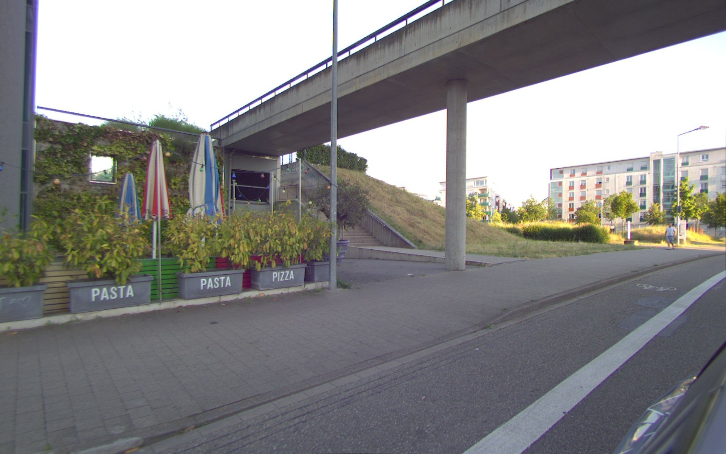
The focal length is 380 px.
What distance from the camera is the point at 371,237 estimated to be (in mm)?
20367

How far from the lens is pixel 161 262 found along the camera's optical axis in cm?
627

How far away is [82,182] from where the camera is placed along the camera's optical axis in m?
16.4

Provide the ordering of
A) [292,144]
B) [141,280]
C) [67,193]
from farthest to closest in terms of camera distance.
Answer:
[292,144], [67,193], [141,280]

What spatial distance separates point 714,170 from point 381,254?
95506 millimetres

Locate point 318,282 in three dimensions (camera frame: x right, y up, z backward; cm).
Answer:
(-82, -120, -786)

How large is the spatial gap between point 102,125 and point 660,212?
279 feet

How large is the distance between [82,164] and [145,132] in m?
2.92

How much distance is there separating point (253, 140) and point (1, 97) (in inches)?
523

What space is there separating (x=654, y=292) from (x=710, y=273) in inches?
220

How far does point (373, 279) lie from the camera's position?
9.07 meters

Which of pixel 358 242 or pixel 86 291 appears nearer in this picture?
pixel 86 291

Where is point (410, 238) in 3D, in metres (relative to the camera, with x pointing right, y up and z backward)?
(2.68, -0.79, -19.43)

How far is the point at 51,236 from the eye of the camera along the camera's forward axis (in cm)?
501

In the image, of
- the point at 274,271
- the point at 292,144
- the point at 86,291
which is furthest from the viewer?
the point at 292,144

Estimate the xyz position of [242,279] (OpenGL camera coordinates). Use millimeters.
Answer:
(-2045, -969, -6647)

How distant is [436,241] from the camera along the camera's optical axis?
2072cm

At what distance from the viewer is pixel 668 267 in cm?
1327

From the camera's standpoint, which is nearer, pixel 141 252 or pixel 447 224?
pixel 141 252

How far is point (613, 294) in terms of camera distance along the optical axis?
7945 mm

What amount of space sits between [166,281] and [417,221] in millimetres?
17700

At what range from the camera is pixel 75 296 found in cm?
515
